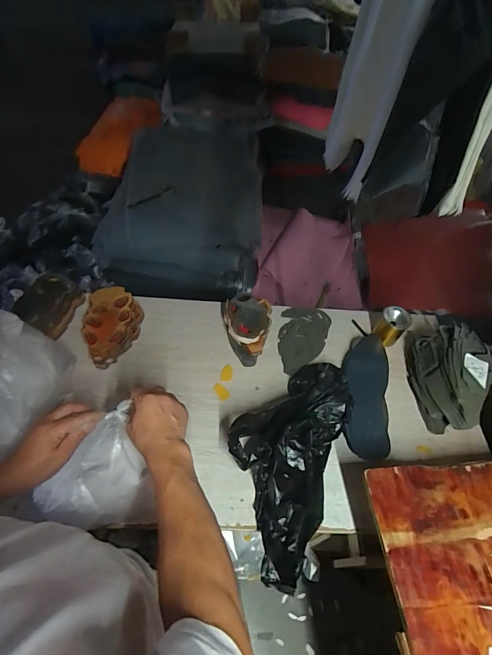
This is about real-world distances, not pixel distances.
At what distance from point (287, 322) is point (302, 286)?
0.919m

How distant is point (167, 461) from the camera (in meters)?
0.473

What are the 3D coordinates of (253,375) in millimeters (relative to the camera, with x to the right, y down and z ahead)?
(20, 123, 902)

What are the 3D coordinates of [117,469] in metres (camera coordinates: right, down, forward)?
(-0.219, 0.242, 0.603)

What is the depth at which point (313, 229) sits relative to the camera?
2.035 meters

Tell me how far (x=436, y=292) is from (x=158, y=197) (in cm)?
134.9

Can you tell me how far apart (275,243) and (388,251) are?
0.598 meters

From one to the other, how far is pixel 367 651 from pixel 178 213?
167.0 centimetres

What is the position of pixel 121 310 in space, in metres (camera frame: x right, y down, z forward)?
(-0.314, -0.042, 0.891)

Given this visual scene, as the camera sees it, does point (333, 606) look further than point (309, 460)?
Yes

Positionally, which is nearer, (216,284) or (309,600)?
(309,600)

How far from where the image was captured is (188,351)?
91.8 centimetres

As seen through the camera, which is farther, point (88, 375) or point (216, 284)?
point (216, 284)

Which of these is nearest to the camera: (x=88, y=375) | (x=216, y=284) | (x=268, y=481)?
(x=268, y=481)

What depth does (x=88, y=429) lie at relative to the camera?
55.5 centimetres

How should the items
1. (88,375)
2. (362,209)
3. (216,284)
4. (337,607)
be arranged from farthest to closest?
1. (216,284)
2. (337,607)
3. (88,375)
4. (362,209)

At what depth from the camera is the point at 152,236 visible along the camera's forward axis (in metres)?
1.543

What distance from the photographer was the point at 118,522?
66.3 centimetres

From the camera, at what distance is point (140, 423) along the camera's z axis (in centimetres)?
50.6

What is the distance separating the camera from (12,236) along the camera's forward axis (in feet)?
6.103

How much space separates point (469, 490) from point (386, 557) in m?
0.205

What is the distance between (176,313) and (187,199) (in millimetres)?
618

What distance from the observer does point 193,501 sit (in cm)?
42.9
